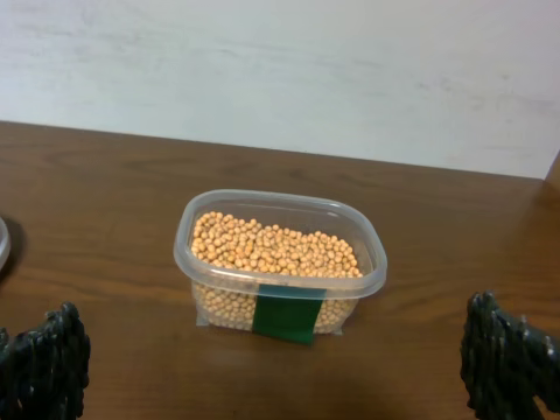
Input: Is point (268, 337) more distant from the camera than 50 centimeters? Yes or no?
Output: No.
